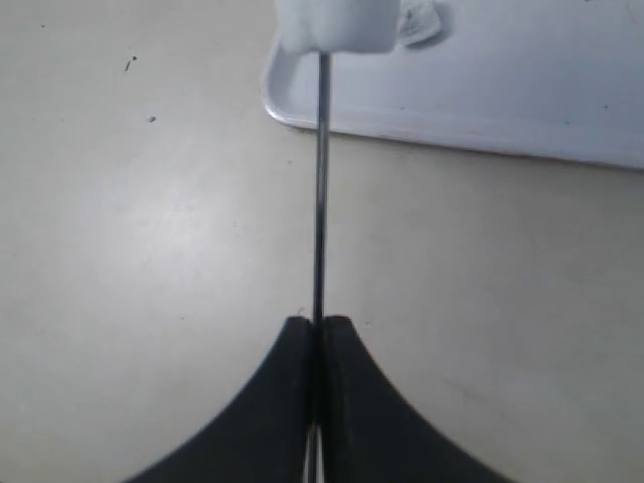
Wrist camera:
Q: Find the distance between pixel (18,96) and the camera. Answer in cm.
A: 43.8
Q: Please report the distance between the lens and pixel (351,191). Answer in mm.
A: 268
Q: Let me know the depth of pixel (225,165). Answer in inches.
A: 12.3
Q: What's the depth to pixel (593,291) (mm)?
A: 205
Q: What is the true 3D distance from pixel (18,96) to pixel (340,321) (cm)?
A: 44.2
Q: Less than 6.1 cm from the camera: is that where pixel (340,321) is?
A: No.
